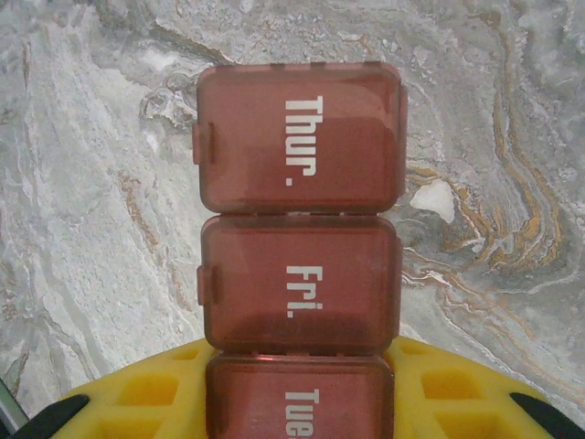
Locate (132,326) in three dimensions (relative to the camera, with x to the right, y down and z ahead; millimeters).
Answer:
(-115, 76, 253)

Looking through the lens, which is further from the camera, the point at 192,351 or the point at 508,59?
the point at 508,59

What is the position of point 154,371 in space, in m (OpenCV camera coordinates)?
(-0.028, 0.031, 0.072)

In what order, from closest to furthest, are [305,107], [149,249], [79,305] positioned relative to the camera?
[305,107], [149,249], [79,305]

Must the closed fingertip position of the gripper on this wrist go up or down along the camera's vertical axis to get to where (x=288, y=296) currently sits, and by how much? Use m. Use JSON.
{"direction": "up", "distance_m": 0.020}

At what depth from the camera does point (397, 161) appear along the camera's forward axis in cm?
6.7

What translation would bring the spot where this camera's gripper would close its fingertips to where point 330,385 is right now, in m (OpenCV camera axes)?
(0.006, -0.002, -0.023)

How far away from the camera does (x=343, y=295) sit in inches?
2.72

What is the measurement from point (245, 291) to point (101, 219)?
0.833ft

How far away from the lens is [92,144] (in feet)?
0.968

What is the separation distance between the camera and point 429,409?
0.058 m

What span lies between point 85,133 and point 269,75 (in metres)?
0.296

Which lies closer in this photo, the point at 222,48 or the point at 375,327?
the point at 375,327

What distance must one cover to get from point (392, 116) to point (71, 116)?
0.335m

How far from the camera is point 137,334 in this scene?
0.820ft

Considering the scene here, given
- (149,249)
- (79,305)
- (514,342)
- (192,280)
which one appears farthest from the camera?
(79,305)

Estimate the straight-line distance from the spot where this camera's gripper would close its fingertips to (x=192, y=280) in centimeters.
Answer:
15.5

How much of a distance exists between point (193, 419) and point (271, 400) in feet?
0.052

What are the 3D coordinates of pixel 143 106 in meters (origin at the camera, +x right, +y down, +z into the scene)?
(-0.116, -0.087, 0.273)

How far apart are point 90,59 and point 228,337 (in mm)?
331

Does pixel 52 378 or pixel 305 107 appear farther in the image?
pixel 52 378

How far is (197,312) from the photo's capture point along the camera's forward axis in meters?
0.229

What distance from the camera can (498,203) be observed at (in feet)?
0.528

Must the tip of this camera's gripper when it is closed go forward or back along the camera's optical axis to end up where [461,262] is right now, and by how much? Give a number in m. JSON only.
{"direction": "forward", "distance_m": 0.072}

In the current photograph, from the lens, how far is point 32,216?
323 mm

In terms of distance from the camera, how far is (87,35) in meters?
0.316
